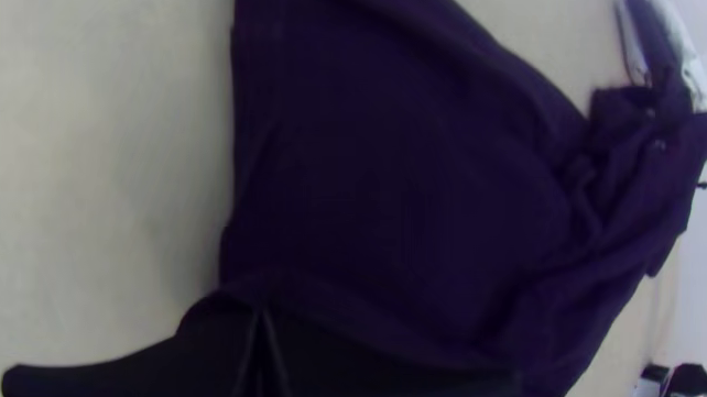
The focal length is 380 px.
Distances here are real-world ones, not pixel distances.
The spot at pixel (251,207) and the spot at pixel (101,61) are 10 cm apart.
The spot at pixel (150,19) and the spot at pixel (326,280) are 15 cm apart.
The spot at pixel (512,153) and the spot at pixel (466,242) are 7 cm apart.
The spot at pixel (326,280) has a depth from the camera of 19 cm.
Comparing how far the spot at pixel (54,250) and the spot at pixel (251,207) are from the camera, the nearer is the spot at pixel (54,250).
